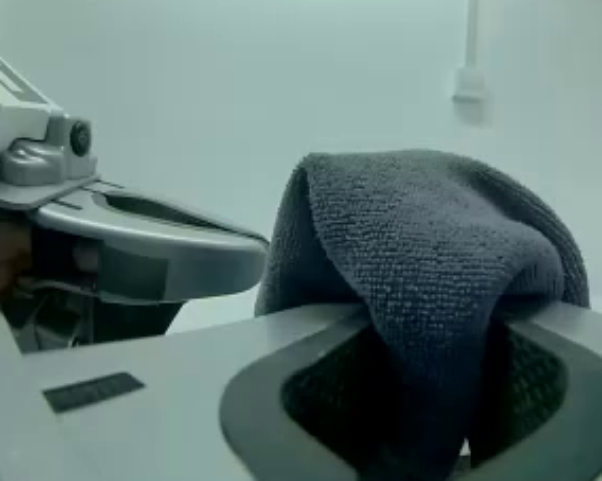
[request] 5cm: is the cloth at (420, 229) farther than that from the camera?
[reply] Yes.
[request] From pixel (278, 151), how far is the cloth at (420, 229)?
[reply] 84.9cm.
[request] How far back from pixel (441, 354) is pixel (399, 143) along the optical axis?
[reply] 74.4cm.
[request] So how much further back is pixel (278, 151) than pixel (208, 238), then?
[reply] 73.9cm.
[request] distance from camera to pixel (416, 113)?
[reply] 79.7cm.
[request] Tell me how far into the scene pixel (325, 117) sits, measured from the camera.
[reply] 84.6cm.
[request] Next, the distance between pixel (416, 113) and pixel (399, 143).
[reply] 9.9cm.
